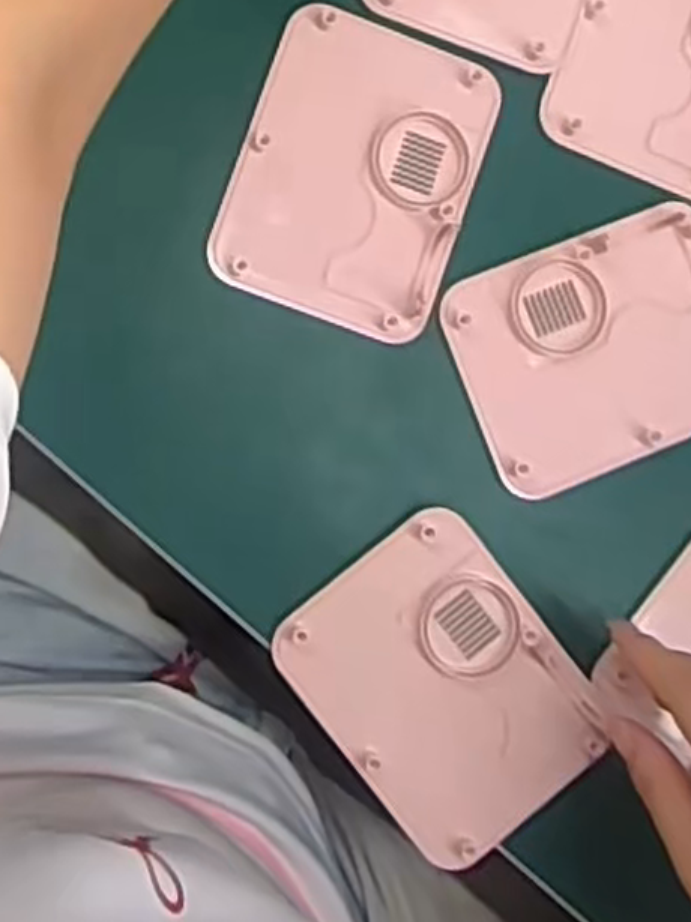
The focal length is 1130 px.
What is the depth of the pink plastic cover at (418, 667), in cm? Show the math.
Opposite edges: (349, 566), (537, 810)
Physical size ≈ 12.7 cm
Size in pixels = √((537 - 349)² + (810 - 566)²) = 308 px
Distance = focal length · physical size / size in pixels = 1130 · 12.7 / 308 = 46.6 cm
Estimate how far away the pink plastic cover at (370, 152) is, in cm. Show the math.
Opposite edges: (409, 37), (306, 314)
Physical size ≈ 12.4 cm
Size in pixels = √((409 - 306)² + (314 - 37)²) = 296 px
Distance = focal length · physical size / size in pixels = 1130 · 12.4 / 296 = 47.3 cm
